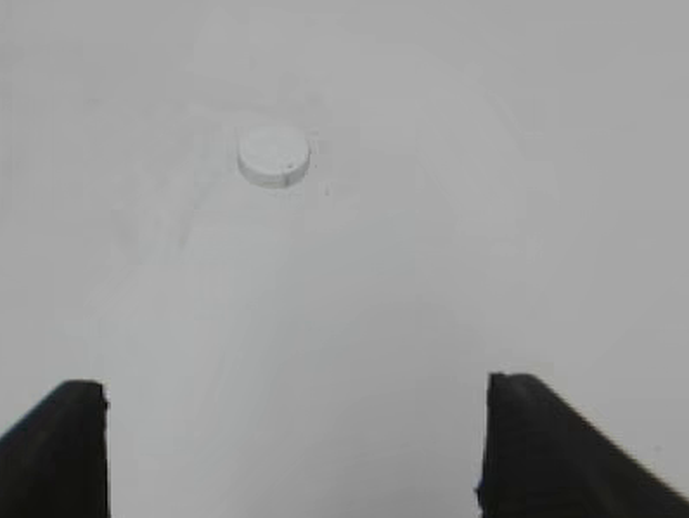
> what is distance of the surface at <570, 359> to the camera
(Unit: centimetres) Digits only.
40.7
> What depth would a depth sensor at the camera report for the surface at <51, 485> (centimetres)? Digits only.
9.2
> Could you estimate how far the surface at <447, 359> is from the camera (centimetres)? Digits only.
40.0
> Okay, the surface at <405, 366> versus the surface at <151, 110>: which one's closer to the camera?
surface at <405, 366>
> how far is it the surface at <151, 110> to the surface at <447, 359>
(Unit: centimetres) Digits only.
22.7
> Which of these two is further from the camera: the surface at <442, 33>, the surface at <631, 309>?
surface at <442, 33>
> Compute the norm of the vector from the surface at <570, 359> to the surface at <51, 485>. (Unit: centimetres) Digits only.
34.4
